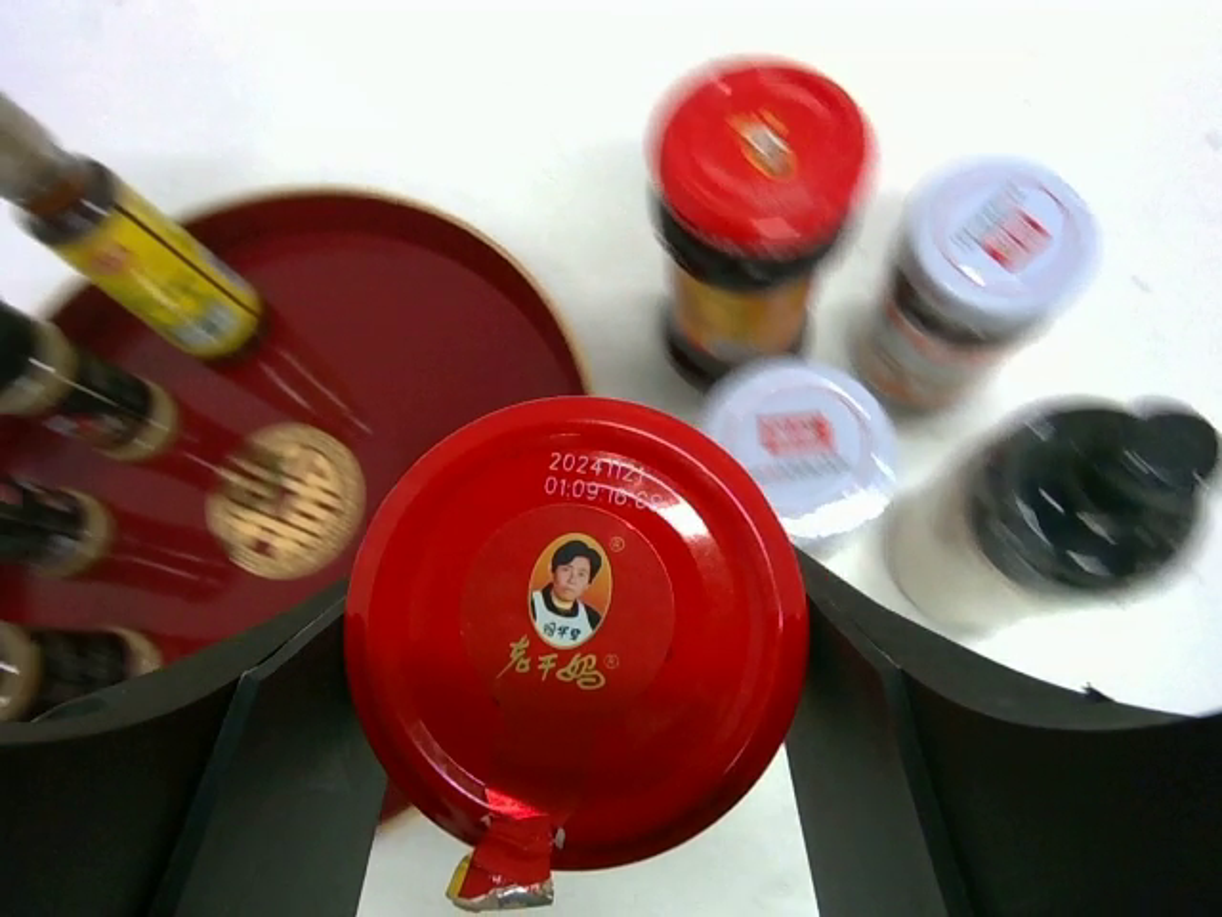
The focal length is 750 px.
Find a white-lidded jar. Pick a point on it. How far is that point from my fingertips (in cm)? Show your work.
Where the fingertips would meet: at (588, 562), depth ≈ 14.9 cm
White-lidded jar: at (799, 425), depth ≈ 24.0 cm
Ahead = object depth - fingertip depth = 24.0 - 14.9 = 9.1 cm
Right of the fingertips ≈ 6.4 cm
Down from the fingertips ≈ -3.2 cm
Straight-line distance = √(ahead² + right² + down²) = √(9.1² + 6.4² + (-3.2)²) = 11.6 cm
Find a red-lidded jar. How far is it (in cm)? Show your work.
Position in the image: (575, 639)
Edge pixels: (471, 424), (679, 841)
Apparent size = √((679 - 471)² + (841 - 424)²) = 466 px
Physical size ≈ 6.5 cm
Depth = focal length · physical size / apparent size = 750 · 6.5 / 466 = 10.5 cm
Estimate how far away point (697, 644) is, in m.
0.10
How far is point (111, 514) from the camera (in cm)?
34.9
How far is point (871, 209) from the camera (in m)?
0.36
